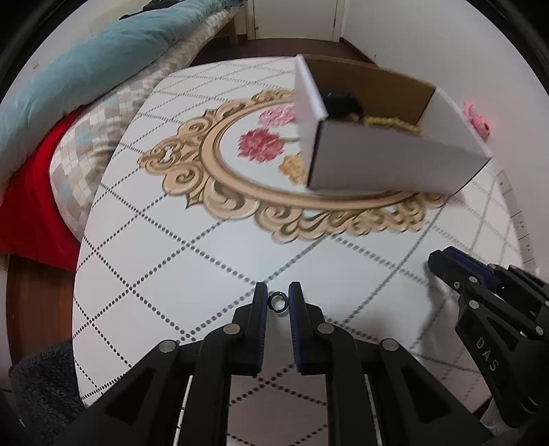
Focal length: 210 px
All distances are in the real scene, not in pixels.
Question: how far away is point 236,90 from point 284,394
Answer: 0.331 m

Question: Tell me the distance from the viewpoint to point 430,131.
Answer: 0.188 m

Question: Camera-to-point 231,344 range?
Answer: 0.067 m

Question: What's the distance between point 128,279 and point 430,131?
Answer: 0.359 m

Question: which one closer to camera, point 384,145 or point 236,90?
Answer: point 384,145

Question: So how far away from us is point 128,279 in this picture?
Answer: 0.138 m

